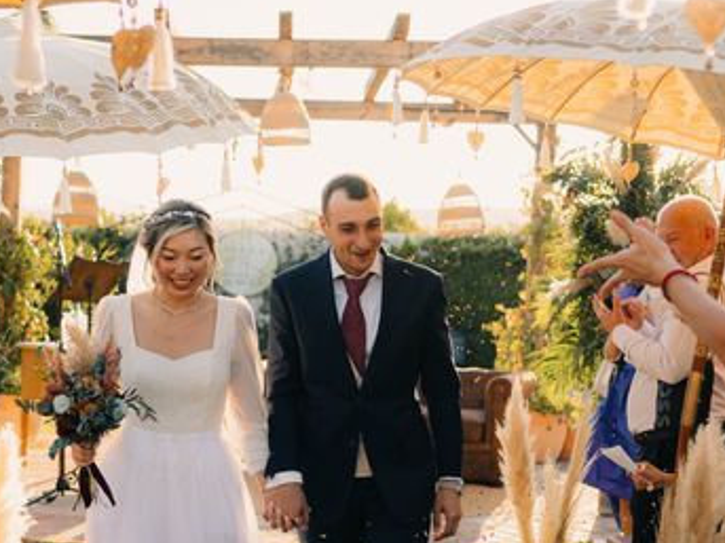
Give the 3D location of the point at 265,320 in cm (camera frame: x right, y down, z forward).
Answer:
(-144, 72, 1795)

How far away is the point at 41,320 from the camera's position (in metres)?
14.0

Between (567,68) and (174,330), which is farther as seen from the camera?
(567,68)

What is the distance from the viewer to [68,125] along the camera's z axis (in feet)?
17.8

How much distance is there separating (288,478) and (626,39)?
1932 mm

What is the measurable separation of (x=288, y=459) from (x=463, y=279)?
1360cm

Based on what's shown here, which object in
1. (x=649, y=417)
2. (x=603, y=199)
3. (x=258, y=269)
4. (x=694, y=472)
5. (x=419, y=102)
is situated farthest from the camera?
(x=258, y=269)

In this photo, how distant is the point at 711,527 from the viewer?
3.64 meters

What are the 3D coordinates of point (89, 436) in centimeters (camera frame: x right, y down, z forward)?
(-100, 60, 442)

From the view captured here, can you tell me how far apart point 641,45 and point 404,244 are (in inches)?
562

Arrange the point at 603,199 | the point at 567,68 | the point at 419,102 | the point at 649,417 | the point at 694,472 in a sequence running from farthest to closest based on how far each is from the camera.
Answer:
the point at 419,102 > the point at 603,199 > the point at 567,68 > the point at 649,417 > the point at 694,472

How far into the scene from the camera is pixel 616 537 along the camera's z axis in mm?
6971

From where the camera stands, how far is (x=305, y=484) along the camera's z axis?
4.52 metres

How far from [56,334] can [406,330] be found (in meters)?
11.9

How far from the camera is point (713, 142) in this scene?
665 centimetres

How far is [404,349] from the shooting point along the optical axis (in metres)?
4.51

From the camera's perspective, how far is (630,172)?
6302 millimetres

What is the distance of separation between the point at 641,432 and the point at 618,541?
1330 mm

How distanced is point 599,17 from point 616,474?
8.85 ft

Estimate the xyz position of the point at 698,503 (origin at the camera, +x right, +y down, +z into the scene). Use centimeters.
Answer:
(101, 70, 366)

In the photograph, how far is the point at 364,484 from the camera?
4505 mm

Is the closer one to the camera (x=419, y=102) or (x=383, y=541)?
(x=383, y=541)

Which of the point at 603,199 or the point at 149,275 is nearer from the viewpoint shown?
the point at 149,275
